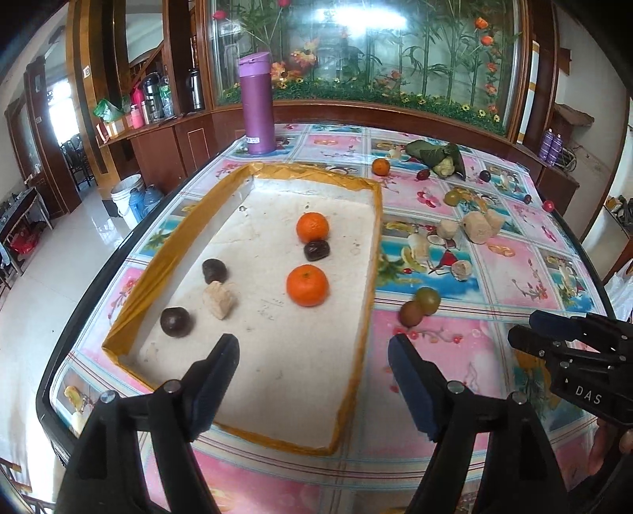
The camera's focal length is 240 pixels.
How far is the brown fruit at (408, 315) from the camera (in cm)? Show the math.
Physical size ≈ 2.2 cm
Endpoints: (399, 323), (421, 306)
Size in the image = sqrt((421 - 399)^2 + (323 - 306)^2) = 28 px
Distance from the camera = focal length * physical size / size in the image = 240 * 2.2 / 28 = 18.9 cm
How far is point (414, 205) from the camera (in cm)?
31.6
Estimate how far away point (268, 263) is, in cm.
24.2
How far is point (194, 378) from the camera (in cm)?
7.6
